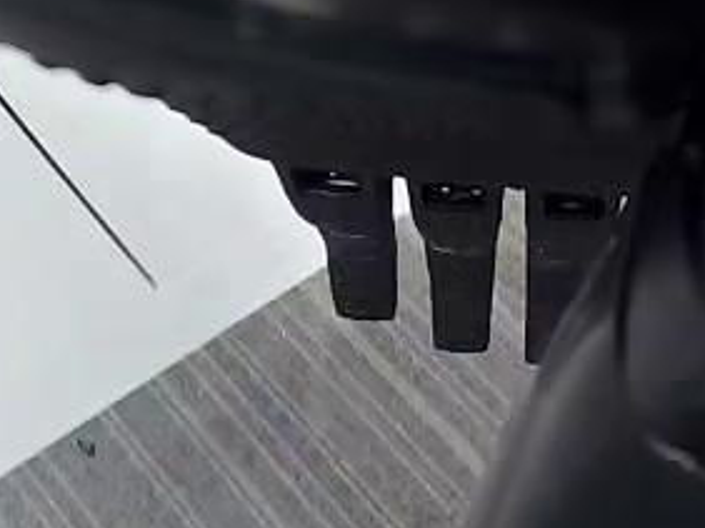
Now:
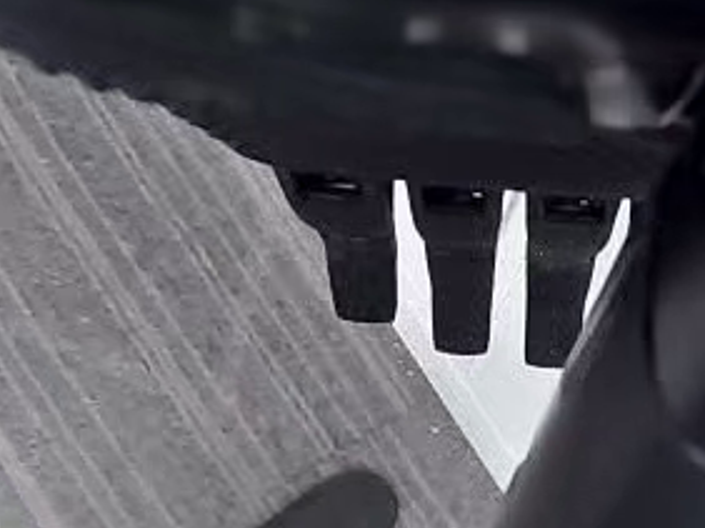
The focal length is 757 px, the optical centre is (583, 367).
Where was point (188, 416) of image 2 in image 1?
hidden
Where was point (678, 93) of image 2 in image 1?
on the gripper
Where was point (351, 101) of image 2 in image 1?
on the gripper
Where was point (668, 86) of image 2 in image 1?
on the gripper
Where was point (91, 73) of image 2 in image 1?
on the gripper
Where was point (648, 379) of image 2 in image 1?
on the gripper
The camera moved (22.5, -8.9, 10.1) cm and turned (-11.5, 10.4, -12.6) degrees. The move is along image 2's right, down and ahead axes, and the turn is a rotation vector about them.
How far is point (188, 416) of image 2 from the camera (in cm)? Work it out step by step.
In image 1: hidden, so can't triangulate
Depth by eye: about 58.3 cm
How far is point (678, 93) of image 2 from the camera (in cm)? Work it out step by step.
In image 1: it moves with the camera, so can't triangulate
Depth by eye: about 5.5 cm
